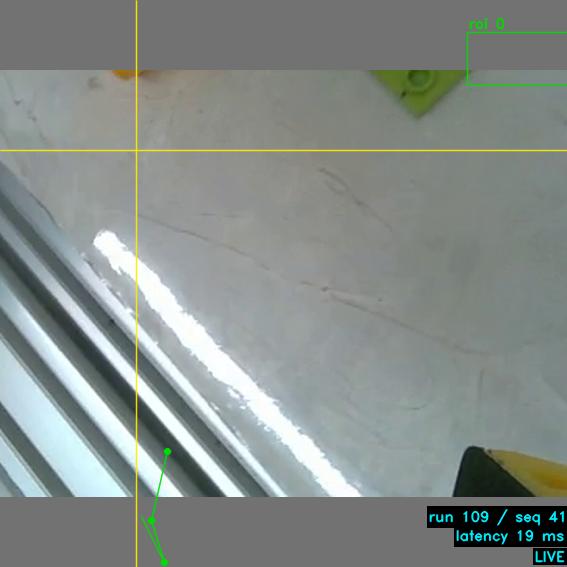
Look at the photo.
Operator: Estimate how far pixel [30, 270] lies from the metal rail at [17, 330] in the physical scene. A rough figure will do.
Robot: 26 millimetres
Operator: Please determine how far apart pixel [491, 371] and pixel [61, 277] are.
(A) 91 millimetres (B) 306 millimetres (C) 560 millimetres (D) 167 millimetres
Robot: (D) 167 millimetres
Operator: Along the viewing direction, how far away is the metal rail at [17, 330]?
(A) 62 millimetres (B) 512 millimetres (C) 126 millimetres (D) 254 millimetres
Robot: (D) 254 millimetres
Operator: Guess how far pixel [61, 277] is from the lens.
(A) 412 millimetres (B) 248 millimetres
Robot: (B) 248 millimetres
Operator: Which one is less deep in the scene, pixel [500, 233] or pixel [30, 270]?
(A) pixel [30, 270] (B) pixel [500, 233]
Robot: (B) pixel [500, 233]
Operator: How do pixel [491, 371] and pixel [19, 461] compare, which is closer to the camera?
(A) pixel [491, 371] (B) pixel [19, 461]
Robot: (A) pixel [491, 371]
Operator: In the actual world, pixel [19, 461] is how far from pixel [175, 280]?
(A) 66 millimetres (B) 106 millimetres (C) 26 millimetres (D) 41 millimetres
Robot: (B) 106 millimetres
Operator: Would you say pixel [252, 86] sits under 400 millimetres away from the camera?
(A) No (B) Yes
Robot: (B) Yes
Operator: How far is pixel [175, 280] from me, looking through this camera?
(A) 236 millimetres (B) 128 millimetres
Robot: (A) 236 millimetres
